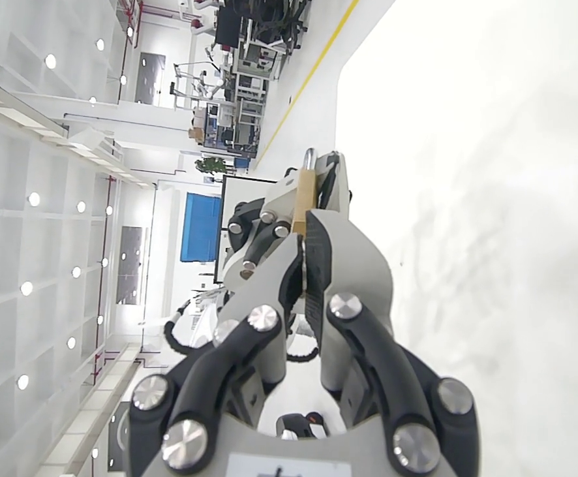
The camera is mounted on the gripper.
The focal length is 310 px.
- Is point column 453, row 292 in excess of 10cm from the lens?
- yes
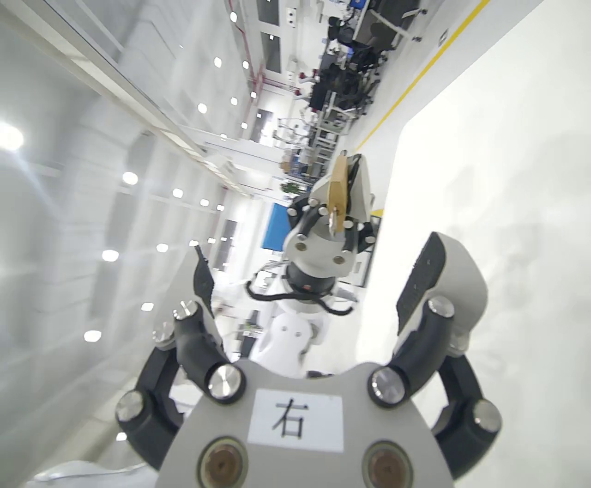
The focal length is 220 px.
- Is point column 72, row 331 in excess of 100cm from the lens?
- yes
